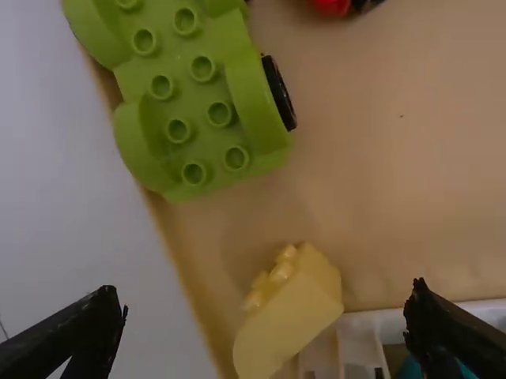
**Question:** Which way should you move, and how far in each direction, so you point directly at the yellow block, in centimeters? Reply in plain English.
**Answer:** The move is 1.3 centimetres to the right and 2.0 centimetres down.

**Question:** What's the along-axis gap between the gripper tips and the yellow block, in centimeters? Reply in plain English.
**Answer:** Something like 1.3 centimetres.

